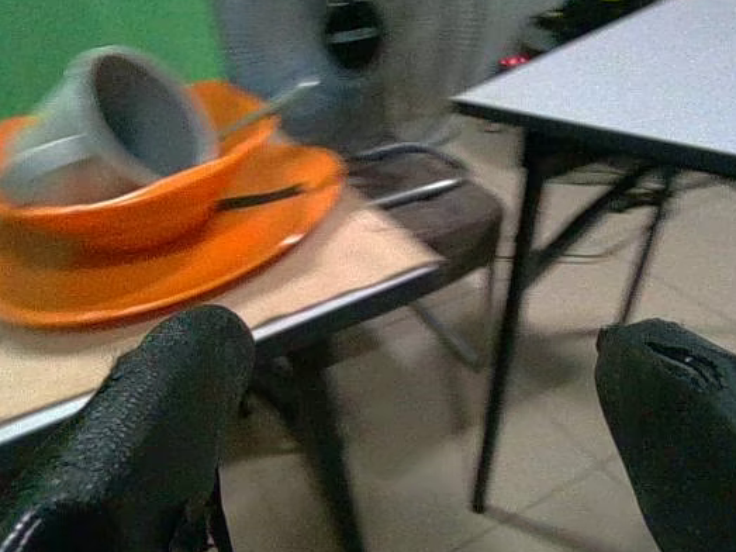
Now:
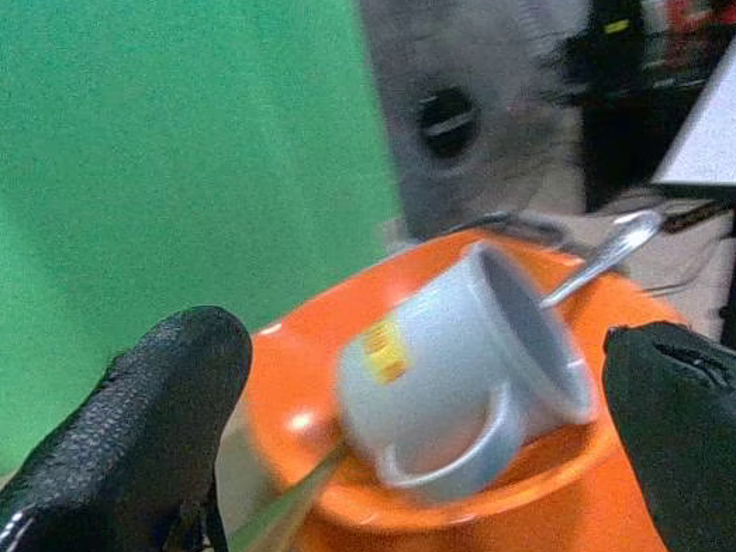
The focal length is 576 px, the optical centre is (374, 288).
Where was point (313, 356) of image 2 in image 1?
hidden
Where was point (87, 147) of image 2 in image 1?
out of view
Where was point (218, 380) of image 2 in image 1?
on the gripper
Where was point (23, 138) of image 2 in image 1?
out of view
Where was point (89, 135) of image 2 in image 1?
out of view
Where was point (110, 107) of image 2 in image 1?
out of view
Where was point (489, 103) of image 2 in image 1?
[399, 24]
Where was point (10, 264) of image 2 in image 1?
out of view
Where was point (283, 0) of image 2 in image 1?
out of view
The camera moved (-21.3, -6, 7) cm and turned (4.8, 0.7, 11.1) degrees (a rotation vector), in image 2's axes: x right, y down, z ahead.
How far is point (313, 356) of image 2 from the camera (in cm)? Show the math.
Same point in image 1: hidden, so can't triangulate
Depth by eye: about 30.2 cm
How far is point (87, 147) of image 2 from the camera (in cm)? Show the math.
Same point in image 1: out of view, so can't triangulate
Depth by eye: about 32.7 cm
